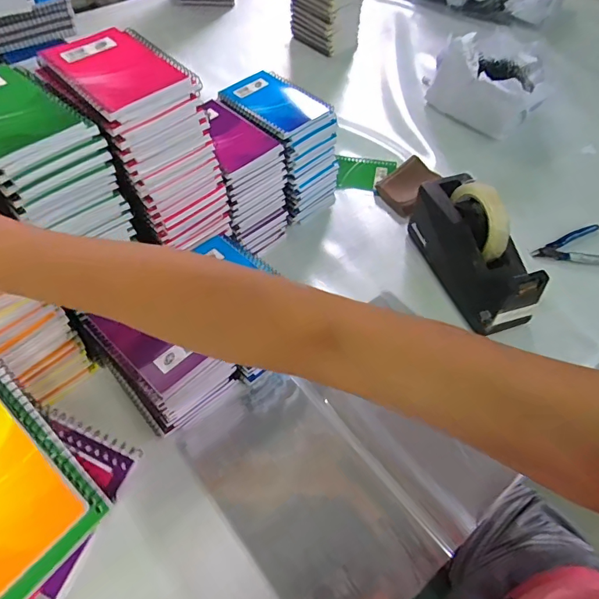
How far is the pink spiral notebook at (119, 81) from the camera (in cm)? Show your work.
Edges: (38, 56), (199, 89)
Actual size ≈ 15.1 cm
Size in the image = sqrt((199 - 38)^2 + (89 - 56)^2) = 164 px
Focal length ≈ 440 px
Depth = focal length * actual size / size in the image = 440 * 15.1 / 164 = 40.5 cm
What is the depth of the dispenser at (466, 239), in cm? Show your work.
Edges: (430, 181), (524, 324)
Actual size ≈ 21.6 cm
Size in the image = sqrt((524 - 430)^2 + (324 - 181)^2) = 171 px
Depth = focal length * actual size / size in the image = 440 * 21.6 / 171 = 55.6 cm
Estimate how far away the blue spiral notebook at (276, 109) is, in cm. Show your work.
Edges: (218, 94), (333, 113)
Actual size ≈ 15.2 cm
Size in the image = sqrt((333 - 218)^2 + (113 - 94)^2) = 117 px
Depth = focal length * actual size / size in the image = 440 * 15.2 / 117 = 57.2 cm
